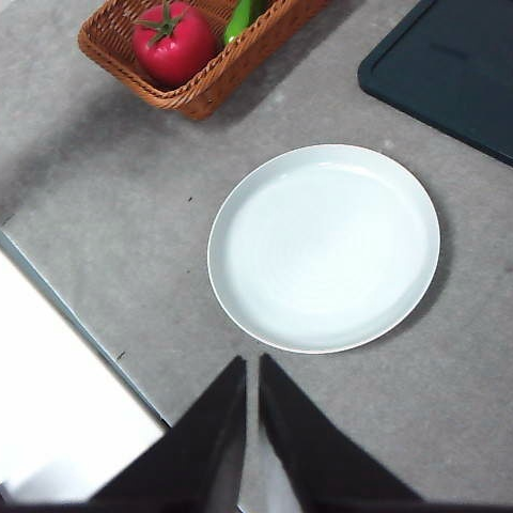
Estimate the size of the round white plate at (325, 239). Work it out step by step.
Physical span ≈ 18.4 cm
Opposite edges: (208, 249), (438, 249)
Apparent span = 438 − 208 = 230 px
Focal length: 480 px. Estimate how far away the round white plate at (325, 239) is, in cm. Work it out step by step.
Depth = focal length × physical span ÷ apparent span = 480 × 18.4 ÷ 230 = 38.4 cm
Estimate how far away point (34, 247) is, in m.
0.49
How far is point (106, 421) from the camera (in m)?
0.39
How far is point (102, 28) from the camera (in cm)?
52.9
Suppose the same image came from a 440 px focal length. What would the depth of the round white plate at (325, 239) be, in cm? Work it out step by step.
Depth = focal length × physical span ÷ apparent span = 440 × 18.4 ÷ 230 = 35.2 cm
